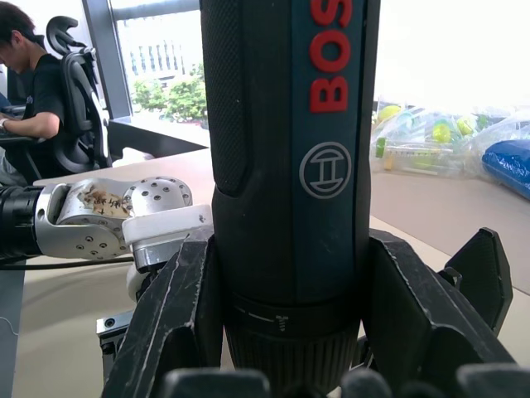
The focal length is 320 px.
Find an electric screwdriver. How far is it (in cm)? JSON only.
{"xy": [290, 64], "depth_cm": 5.7}
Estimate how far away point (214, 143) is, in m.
0.068
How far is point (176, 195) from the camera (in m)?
0.267
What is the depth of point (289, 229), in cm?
6.4
